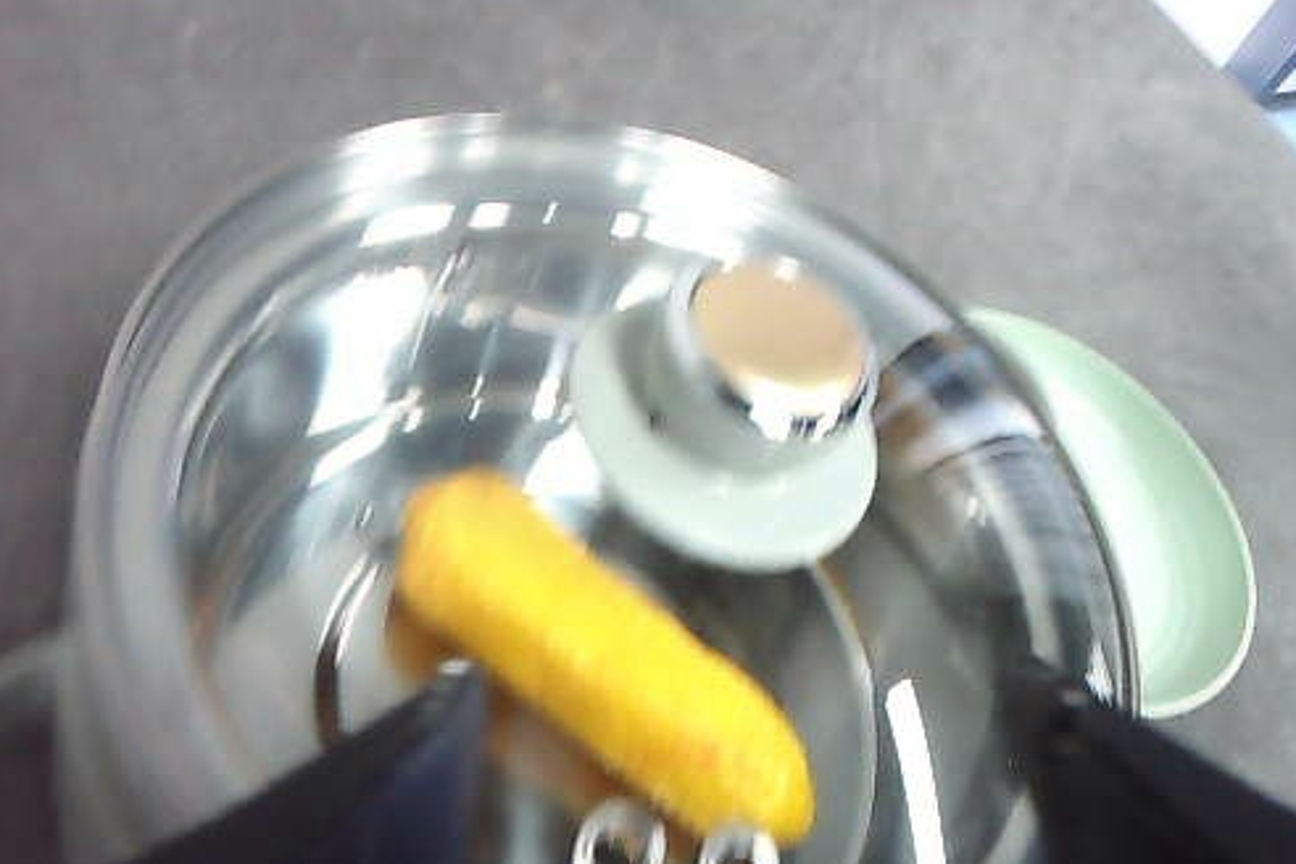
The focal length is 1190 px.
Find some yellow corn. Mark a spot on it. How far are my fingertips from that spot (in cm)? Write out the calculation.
Where the fingertips would meet: at (751, 701), depth ≈ 13.3 cm
Yellow corn: at (604, 657), depth ≈ 28.5 cm
Ahead = object depth - fingertip depth = 28.5 - 13.3 = 15.2 cm
Right of the fingertips ≈ -3.5 cm
Down from the fingertips ≈ 2.0 cm
Total distance = √(ahead² + right² + down²) = √(15.2² + (-3.5)² + 2.0²) = 15.7 cm
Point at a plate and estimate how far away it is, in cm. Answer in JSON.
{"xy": [1181, 541], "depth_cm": 54.9}
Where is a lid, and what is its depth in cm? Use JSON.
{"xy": [393, 330], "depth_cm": 30.7}
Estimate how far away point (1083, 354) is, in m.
0.582
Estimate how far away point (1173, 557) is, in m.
0.544
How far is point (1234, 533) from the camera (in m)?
0.541
